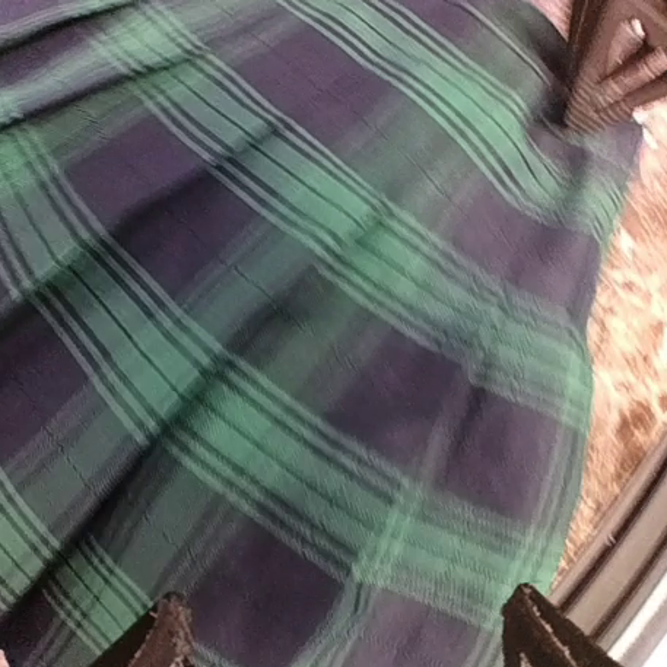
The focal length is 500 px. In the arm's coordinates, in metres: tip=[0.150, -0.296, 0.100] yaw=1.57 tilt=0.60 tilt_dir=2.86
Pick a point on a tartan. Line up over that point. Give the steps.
Tartan: at (241, 269)
Where the gripper would land: (312, 550)
Error right in the picture ≈ -0.022 m
Error up in the picture ≈ 0.093 m
Picture right, in the arm's axes = (cos(yaw), sin(yaw)) = (cos(1.57), sin(1.57)) = (0.001, 1.000)
Picture up, in the arm's axes = (-sin(yaw), cos(yaw)) = (-1.000, 0.001)
Move = error right · picture right + error up · picture up = -0.022 · (0.001, 1.000) + 0.093 · (-1.000, 0.001) = (-0.093, -0.022) m
New position = tip + move = (0.150, -0.296) + (-0.093, -0.022) = (0.057, -0.318) m
Length of the move = √((-0.093)² + (-0.022)²) = 0.096 m
Already lined up (within 0.02 m)? 0.096 ≥ 0.02, so no
